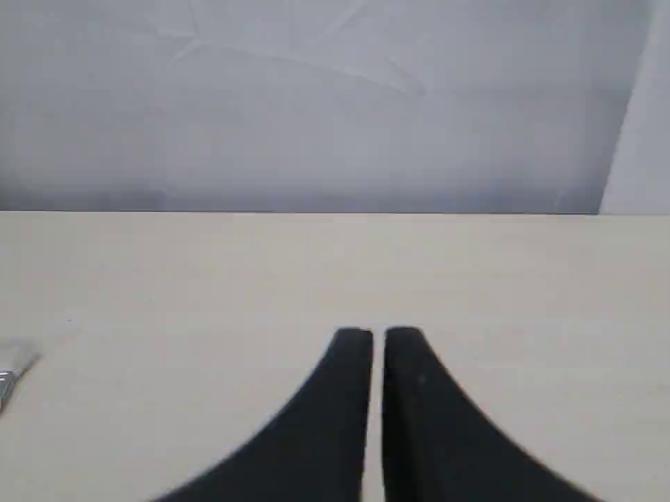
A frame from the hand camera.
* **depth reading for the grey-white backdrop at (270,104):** 68.2 cm.
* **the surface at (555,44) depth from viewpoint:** 63.5 cm.
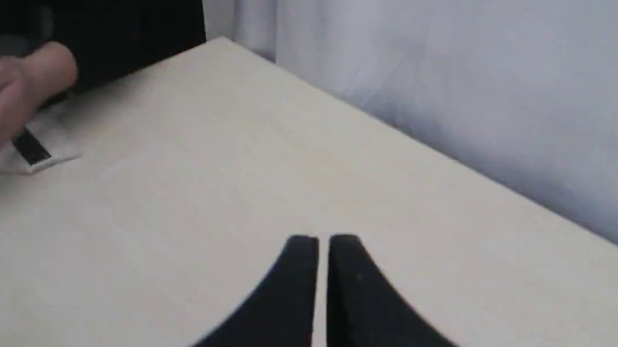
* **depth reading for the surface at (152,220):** 62.5 cm.
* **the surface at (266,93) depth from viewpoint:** 85.3 cm.
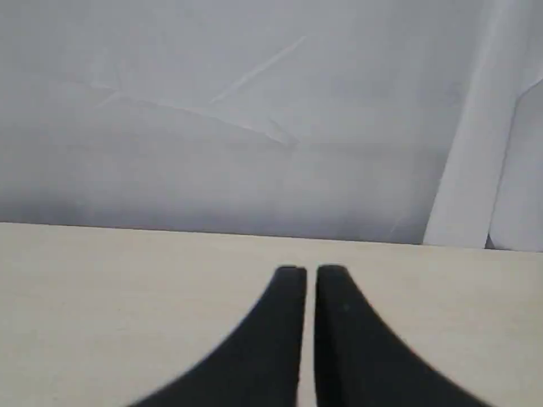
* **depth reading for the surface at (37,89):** 67.7 cm.
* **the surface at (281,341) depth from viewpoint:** 8.2 cm.
